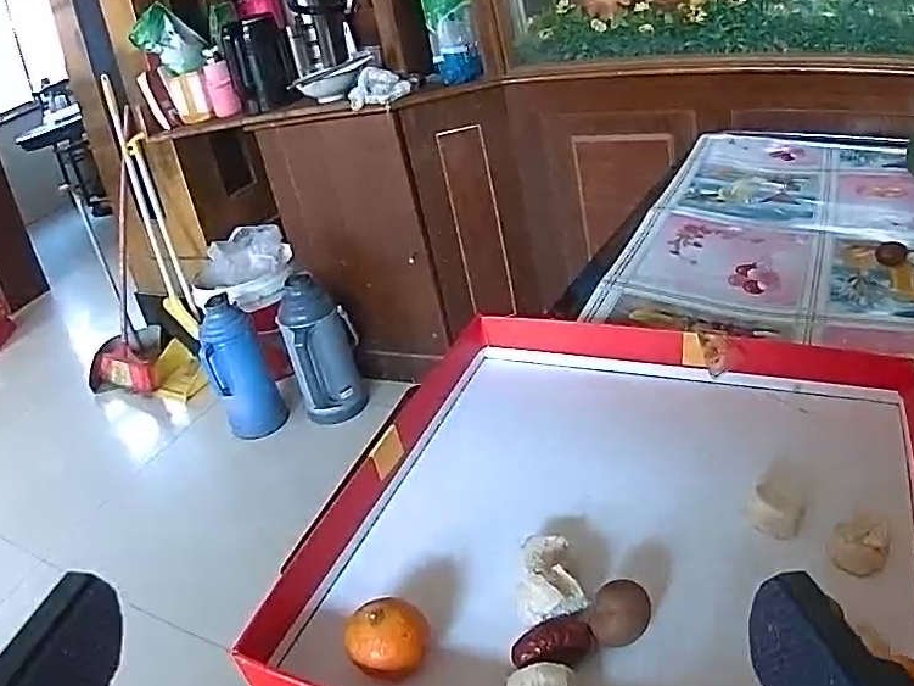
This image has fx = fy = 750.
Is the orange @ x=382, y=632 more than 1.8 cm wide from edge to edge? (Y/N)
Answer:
Y.
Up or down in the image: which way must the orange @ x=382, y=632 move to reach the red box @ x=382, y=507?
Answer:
up
